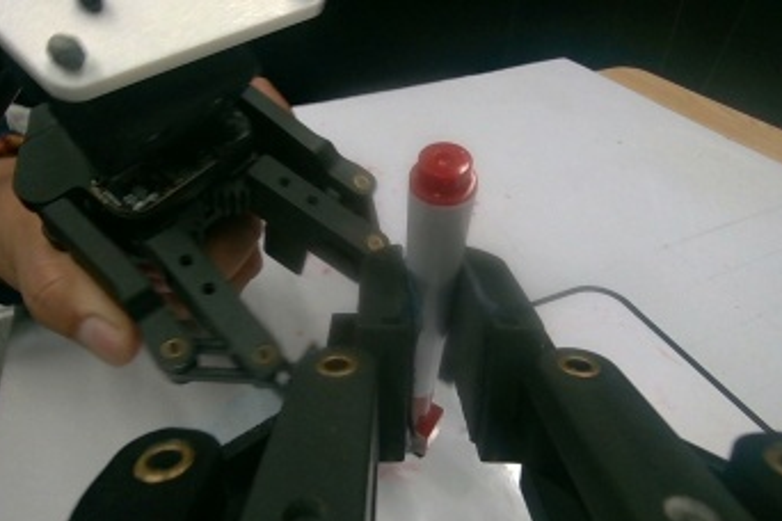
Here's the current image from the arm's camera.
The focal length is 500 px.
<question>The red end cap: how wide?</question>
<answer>Probably around 1.0 cm.</answer>
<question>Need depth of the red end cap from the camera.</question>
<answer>It's roughly 7.9 cm from the lens.</answer>
